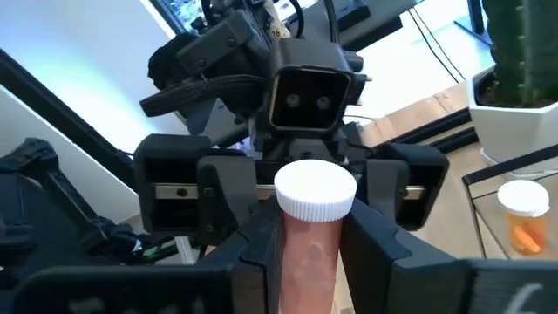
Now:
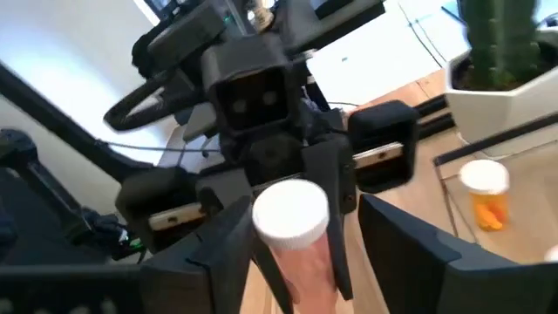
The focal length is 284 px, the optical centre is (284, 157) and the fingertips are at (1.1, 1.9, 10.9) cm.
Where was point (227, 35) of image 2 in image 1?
[255, 42]
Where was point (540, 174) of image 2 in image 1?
out of view
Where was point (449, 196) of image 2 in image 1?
[478, 216]
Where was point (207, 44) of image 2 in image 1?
[236, 50]
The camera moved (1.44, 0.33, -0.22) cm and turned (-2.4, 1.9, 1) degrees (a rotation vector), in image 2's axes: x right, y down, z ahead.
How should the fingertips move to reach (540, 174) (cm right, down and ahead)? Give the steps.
Same point in image 1: out of view, so can't triangulate
Depth by eye: about 23.8 cm
Right of the camera: about 21.7 cm
Down from the camera: about 1.4 cm
From the fingertips = (right, down, depth) - fingertips = (21.7, 1.4, 23.8) - (1.1, 1.9, 10.9) = (20.6, -0.5, 12.9) cm
Between the fingers? no
